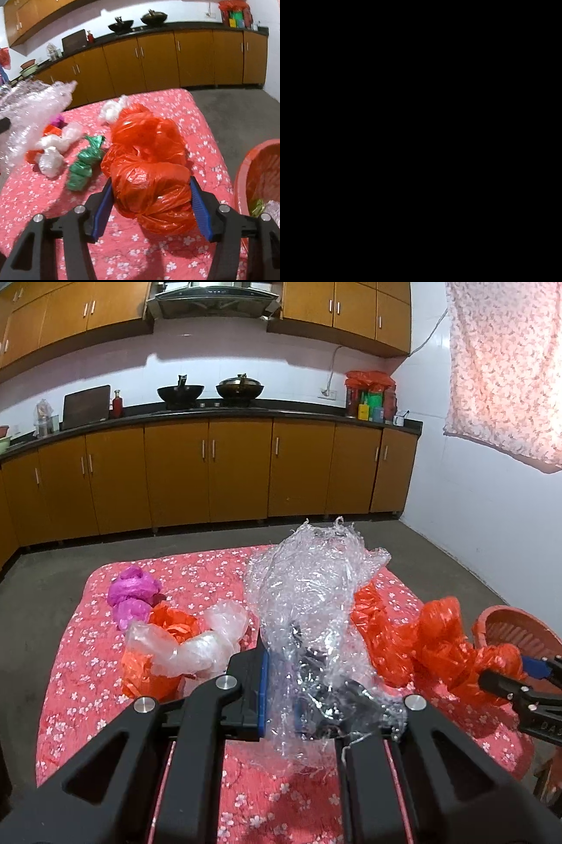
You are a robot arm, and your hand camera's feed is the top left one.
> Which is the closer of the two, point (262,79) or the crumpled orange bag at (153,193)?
crumpled orange bag at (153,193)
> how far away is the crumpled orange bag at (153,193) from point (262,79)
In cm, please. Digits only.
207.9
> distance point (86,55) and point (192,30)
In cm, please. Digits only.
116.2
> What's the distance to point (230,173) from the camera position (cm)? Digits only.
70.8
